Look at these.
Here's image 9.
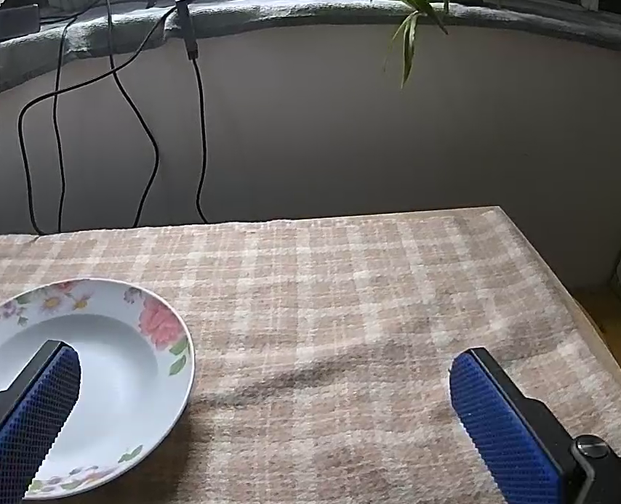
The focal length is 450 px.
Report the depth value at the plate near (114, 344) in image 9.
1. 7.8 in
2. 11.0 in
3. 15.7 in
2.
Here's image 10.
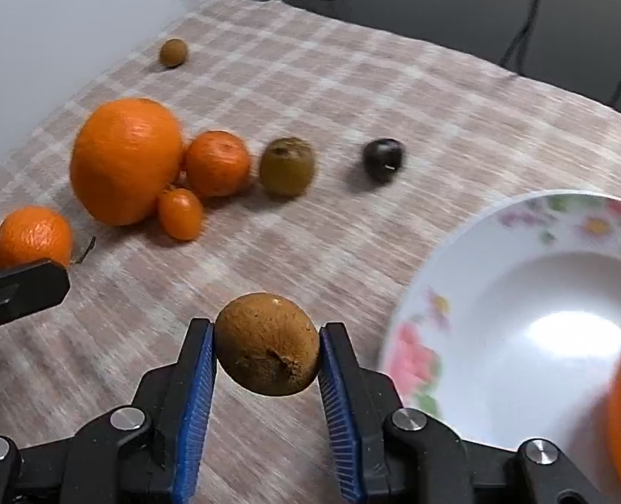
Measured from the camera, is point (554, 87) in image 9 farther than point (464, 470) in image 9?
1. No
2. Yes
2.
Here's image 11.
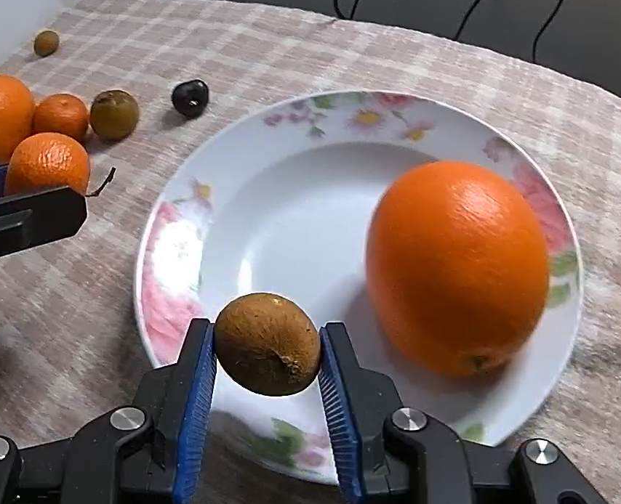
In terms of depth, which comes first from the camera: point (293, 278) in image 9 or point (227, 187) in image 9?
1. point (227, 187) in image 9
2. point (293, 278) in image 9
2.
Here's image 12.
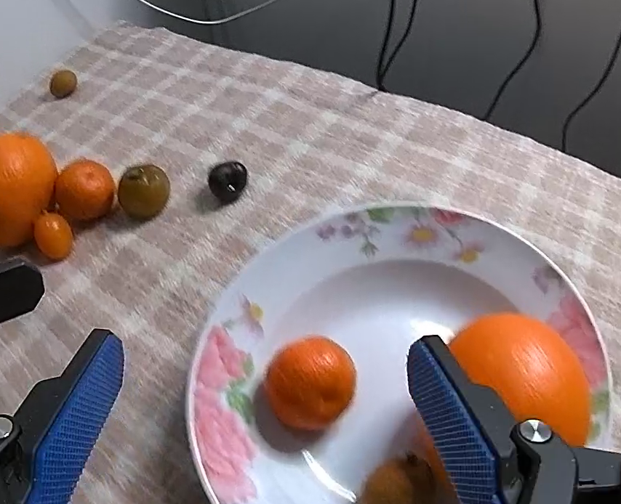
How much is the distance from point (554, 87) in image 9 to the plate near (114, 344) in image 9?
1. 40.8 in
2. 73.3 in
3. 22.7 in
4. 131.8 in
3.
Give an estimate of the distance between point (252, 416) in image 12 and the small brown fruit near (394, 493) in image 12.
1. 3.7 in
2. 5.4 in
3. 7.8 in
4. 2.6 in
4.
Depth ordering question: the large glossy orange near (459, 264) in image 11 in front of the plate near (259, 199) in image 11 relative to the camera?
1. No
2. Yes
2.
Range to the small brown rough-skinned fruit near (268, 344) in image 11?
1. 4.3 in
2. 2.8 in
1.
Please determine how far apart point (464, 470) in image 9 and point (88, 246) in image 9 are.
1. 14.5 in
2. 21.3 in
1.
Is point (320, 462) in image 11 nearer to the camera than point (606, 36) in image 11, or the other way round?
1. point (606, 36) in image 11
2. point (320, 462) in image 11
2.
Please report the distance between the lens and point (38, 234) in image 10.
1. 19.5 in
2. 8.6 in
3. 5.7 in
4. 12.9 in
3.
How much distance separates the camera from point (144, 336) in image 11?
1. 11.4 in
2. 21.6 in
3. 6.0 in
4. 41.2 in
3.
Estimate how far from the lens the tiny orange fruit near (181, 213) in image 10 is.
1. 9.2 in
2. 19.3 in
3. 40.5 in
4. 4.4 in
1.
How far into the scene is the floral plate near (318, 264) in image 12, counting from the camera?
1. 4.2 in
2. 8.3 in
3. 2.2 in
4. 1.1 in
2.
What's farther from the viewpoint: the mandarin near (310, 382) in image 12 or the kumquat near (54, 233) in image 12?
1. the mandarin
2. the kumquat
2.
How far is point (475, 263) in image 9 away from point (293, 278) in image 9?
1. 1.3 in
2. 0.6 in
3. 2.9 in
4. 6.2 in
4.
